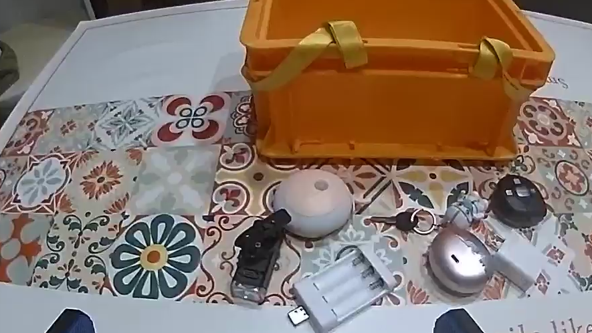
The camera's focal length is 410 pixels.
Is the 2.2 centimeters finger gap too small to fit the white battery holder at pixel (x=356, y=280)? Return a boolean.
true

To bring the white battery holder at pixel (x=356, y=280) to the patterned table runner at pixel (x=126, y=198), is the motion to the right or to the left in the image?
left

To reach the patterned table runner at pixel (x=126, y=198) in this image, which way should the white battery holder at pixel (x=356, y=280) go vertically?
up

